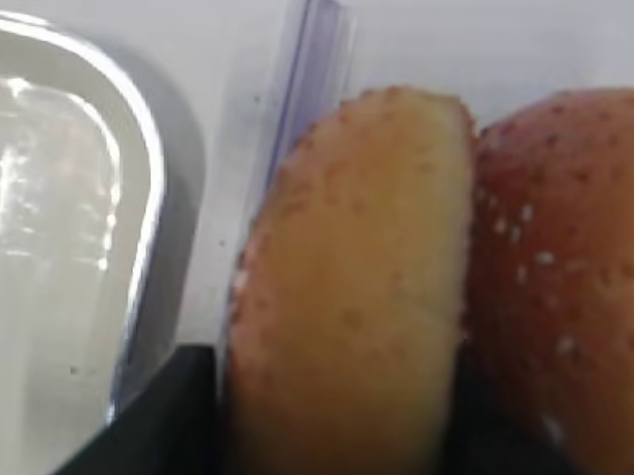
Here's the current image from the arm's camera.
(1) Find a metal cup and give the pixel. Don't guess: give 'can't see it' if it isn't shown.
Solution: can't see it
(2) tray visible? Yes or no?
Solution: yes
